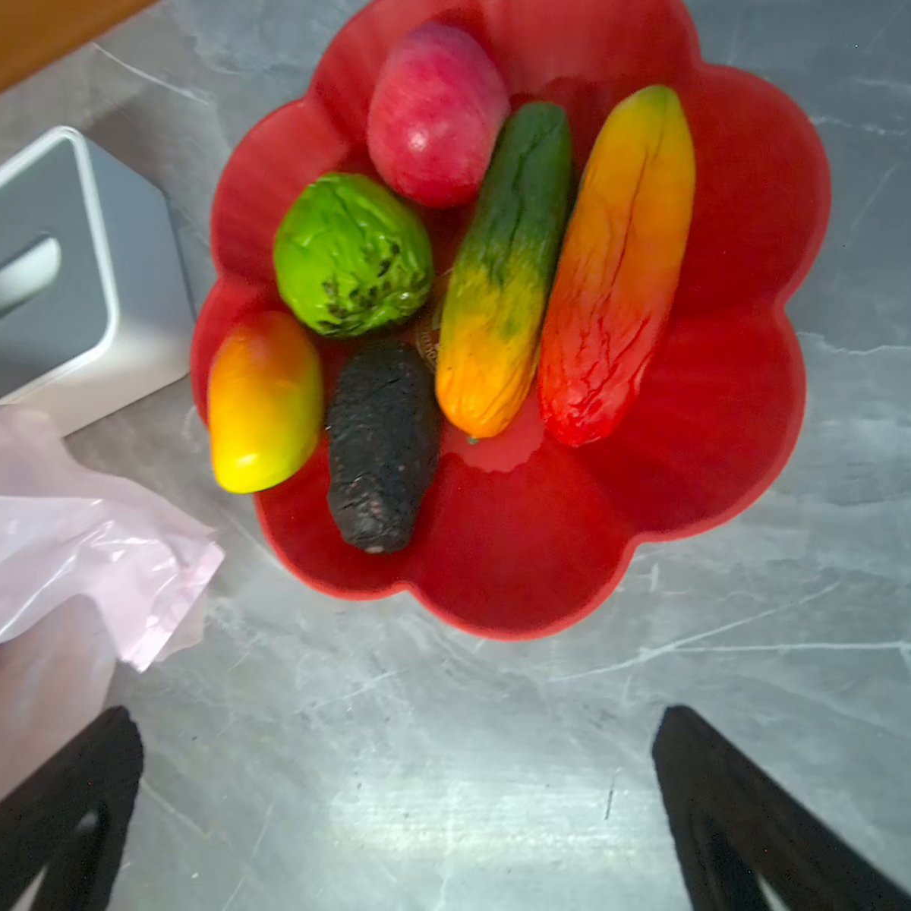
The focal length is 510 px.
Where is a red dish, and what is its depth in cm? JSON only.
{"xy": [540, 514], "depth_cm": 22.0}
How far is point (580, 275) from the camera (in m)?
0.19
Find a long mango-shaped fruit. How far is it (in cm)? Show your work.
Pixel: (494, 305)
Edge pixels: (456, 258), (550, 277)
Apparent size = sqrt((550 - 456)^2 + (277 - 258)^2) = 96 px
Real size ≈ 3.9 cm
Distance from the camera = focal length * real size / apparent size = 510 * 3.9 / 96 = 20.7 cm
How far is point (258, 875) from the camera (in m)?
0.27
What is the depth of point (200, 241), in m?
0.31
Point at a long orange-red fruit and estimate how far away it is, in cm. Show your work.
Pixel: (621, 260)
Edge pixels: (562, 252), (677, 281)
Apparent size = sqrt((677 - 562)^2 + (281 - 252)^2) = 119 px
Real size ≈ 4.1 cm
Distance from the camera = focal length * real size / apparent size = 510 * 4.1 / 119 = 17.6 cm
